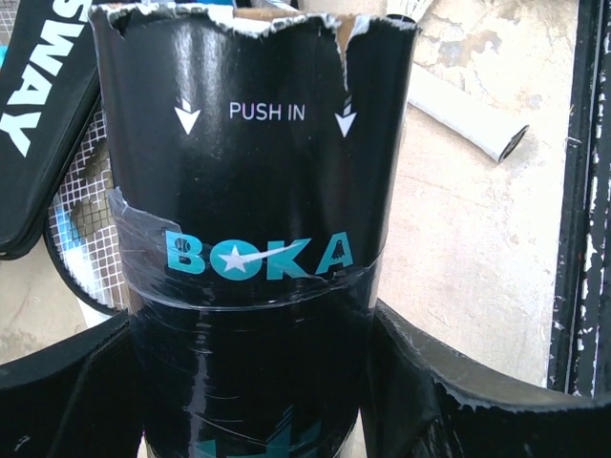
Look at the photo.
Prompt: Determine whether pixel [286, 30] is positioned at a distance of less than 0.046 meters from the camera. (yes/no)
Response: No.

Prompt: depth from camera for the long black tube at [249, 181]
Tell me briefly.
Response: Approximately 0.073 meters.

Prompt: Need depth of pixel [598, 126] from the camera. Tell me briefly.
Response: It's about 0.294 meters away.

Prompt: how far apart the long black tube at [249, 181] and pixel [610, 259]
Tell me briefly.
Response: It's about 0.289 meters.

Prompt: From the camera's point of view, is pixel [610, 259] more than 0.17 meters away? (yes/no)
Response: Yes.

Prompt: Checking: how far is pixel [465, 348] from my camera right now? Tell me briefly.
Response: Its depth is about 0.285 meters.

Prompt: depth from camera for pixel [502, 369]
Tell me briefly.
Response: It's roughly 0.276 meters from the lens.

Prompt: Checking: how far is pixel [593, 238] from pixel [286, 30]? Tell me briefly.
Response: I'd say 0.290 meters.

